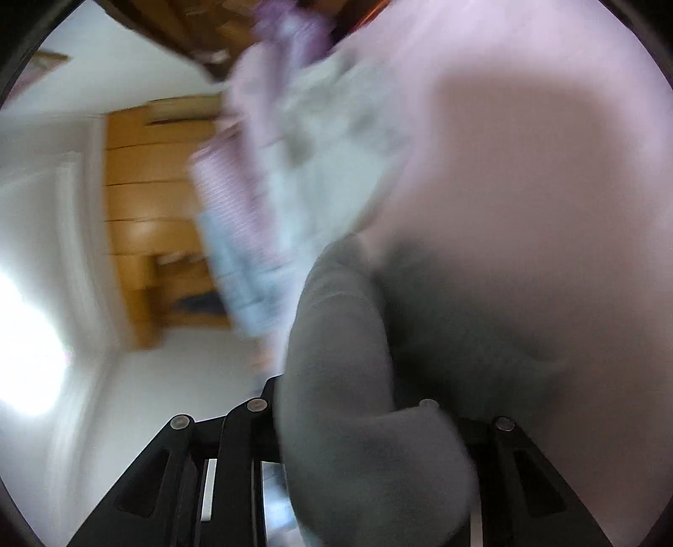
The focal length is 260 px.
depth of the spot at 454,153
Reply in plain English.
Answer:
Somewhere near 4.7 in.
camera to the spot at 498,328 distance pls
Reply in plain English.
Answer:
Approximately 4.0 in.
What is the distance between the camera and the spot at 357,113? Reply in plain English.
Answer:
That's 7.6 in.
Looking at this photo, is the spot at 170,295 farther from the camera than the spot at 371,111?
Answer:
Yes.
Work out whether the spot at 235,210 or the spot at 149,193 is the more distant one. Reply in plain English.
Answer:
The spot at 149,193 is farther.
